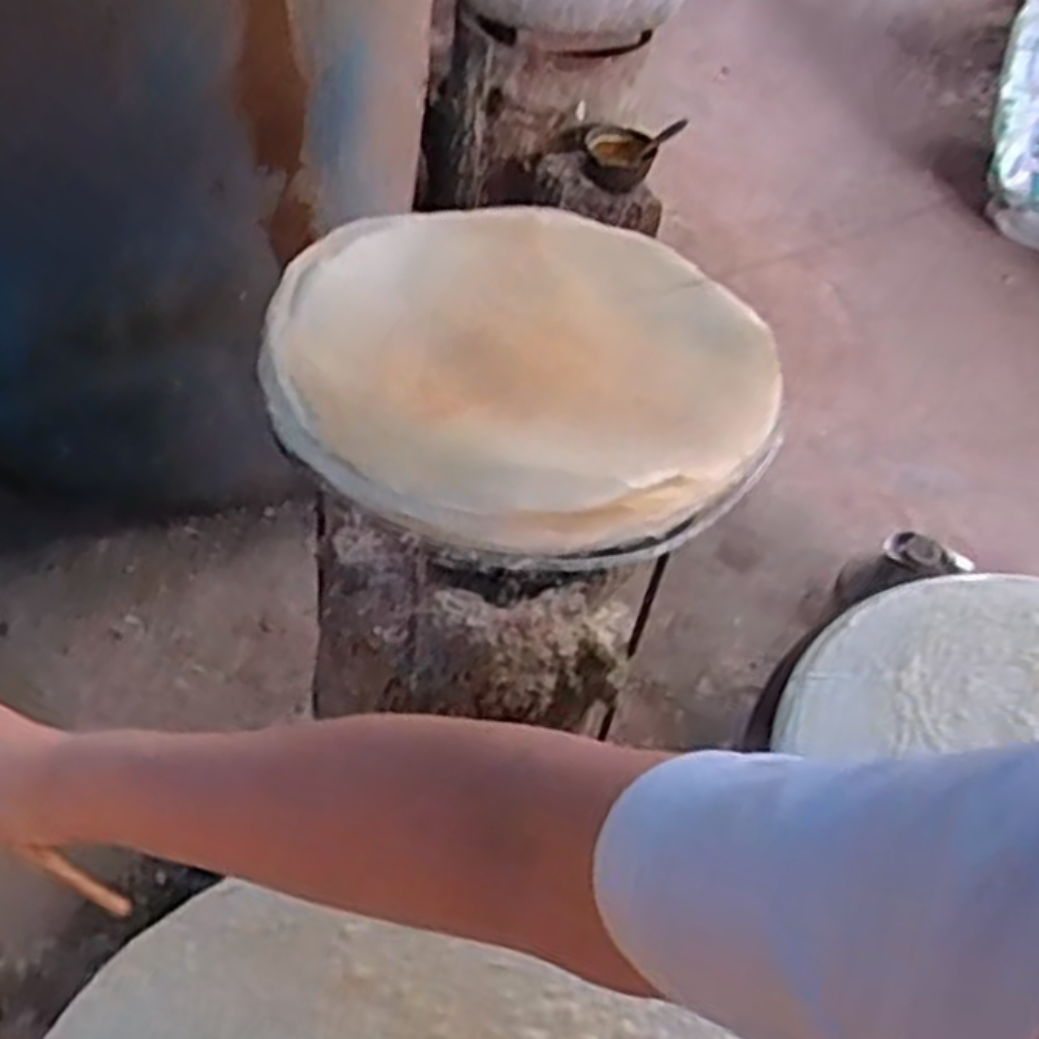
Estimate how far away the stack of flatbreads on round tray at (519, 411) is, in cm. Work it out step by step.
Edges: (260, 386), (782, 386)
Physical size ≈ 39.1 cm
Size in pixels = 782 - 260 = 522 px
Focal length ≈ 1140 px
Distance = focal length · physical size / size in pixels = 1140 · 39.1 / 522 = 85.4 cm
